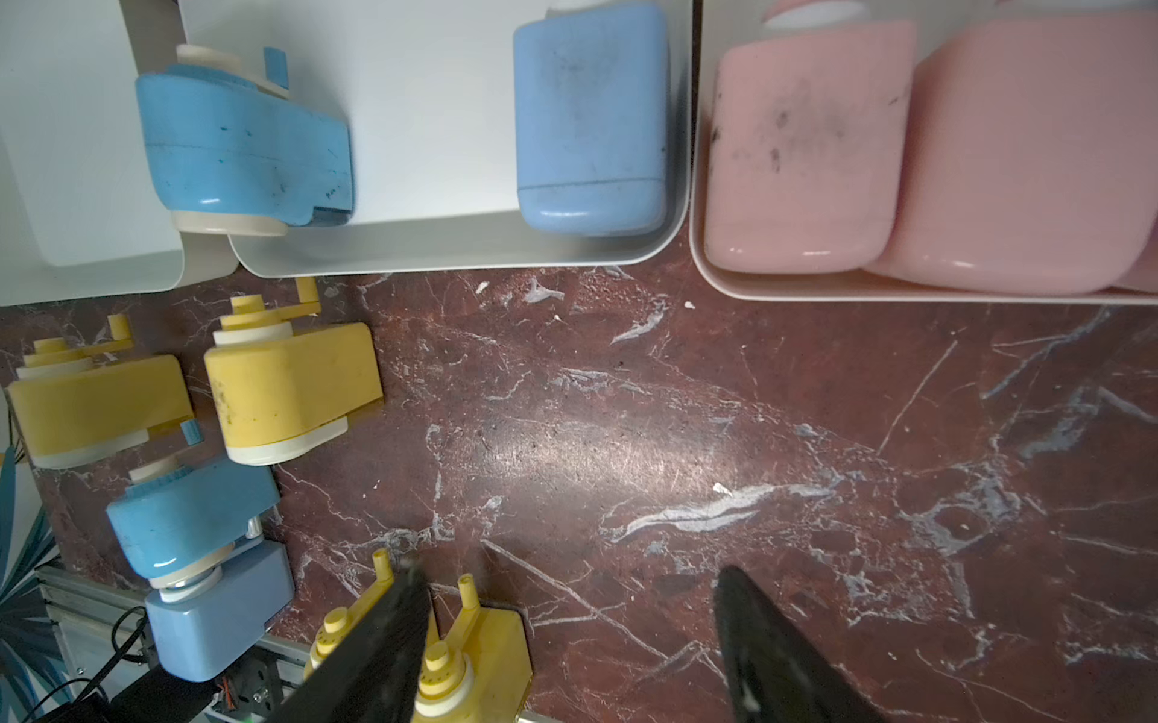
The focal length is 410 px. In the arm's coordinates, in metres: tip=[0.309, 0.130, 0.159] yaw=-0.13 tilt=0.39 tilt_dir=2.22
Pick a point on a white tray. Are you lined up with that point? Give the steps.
White tray: pixel (404, 66)
Going straight down, the gripper lands at: (644, 400)
Error right in the image ~ -0.141 m
Error up in the image ~ 0.175 m
Image right, in the arm's axes = (cos(yaw), sin(yaw)) = (cos(-0.13), sin(-0.13)) = (0.992, -0.130)
Image up, in the arm's axes = (-sin(yaw), cos(yaw)) = (0.130, 0.992)
Move = error right * image right + error up * image up = -0.141 * (0.992, -0.130) + 0.175 * (0.130, 0.992) = (-0.117, 0.192) m
Goal = tip + move = (0.309, 0.130) + (-0.117, 0.192) = (0.192, 0.322) m
Distance to move = sqrt((-0.117)**2 + 0.192**2) = 0.225 m
Lined up (within 0.02 m)? 0.225 >= 0.02, so no
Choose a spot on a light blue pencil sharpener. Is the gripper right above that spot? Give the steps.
Light blue pencil sharpener: pixel (251, 172)
Going straight down, the gripper lands at: (644, 400)
Error right in the image ~ -0.187 m
Error up in the image ~ 0.113 m
Image right, in the arm's axes = (cos(yaw), sin(yaw)) = (cos(-0.13), sin(-0.13)) = (0.992, -0.130)
Image up, in the arm's axes = (-sin(yaw), cos(yaw)) = (0.130, 0.992)
Move = error right * image right + error up * image up = -0.187 * (0.992, -0.130) + 0.113 * (0.130, 0.992) = (-0.171, 0.136) m
Goal = tip + move = (0.309, 0.130) + (-0.171, 0.136) = (0.138, 0.266) m
Distance to move = sqrt((-0.171)**2 + 0.136**2) = 0.218 m
Lined up (within 0.02 m)? 0.218 >= 0.02, so no
